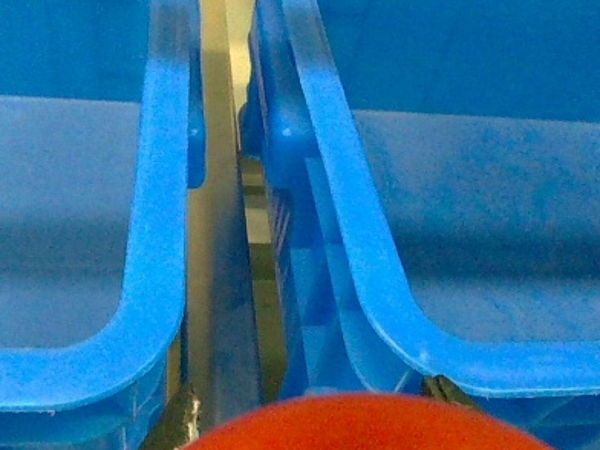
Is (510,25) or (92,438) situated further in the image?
(510,25)

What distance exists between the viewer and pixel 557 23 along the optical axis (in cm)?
44.4

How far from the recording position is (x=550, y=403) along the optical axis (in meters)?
0.161

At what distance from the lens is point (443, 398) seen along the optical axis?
0.119 m

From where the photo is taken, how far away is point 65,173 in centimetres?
38.6

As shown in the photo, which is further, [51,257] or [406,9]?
[406,9]

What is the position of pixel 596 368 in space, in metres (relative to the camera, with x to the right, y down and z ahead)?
(0.071, 0.035, 0.152)

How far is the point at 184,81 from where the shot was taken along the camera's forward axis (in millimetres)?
208

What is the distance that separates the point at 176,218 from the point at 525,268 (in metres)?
0.311

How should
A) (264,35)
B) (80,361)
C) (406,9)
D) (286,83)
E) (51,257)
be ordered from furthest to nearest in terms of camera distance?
(406,9) > (51,257) > (264,35) > (286,83) > (80,361)

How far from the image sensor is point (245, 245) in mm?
339

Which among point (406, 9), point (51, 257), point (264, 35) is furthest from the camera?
point (406, 9)

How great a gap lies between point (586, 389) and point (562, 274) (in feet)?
0.941

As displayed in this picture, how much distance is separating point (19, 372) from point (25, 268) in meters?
0.239

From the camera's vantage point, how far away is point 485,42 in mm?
446

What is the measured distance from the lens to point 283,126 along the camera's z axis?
0.223m

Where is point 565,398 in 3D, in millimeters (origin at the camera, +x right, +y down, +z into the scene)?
(67, 44, 159)

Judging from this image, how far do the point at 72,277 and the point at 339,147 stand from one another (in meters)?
0.211

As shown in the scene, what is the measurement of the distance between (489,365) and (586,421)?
50 millimetres

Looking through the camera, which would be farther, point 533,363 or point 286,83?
point 286,83

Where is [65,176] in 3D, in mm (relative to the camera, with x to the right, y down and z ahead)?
(-148, -30, 384)

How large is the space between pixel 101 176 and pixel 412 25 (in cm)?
22.7

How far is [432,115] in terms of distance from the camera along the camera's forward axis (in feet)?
1.606
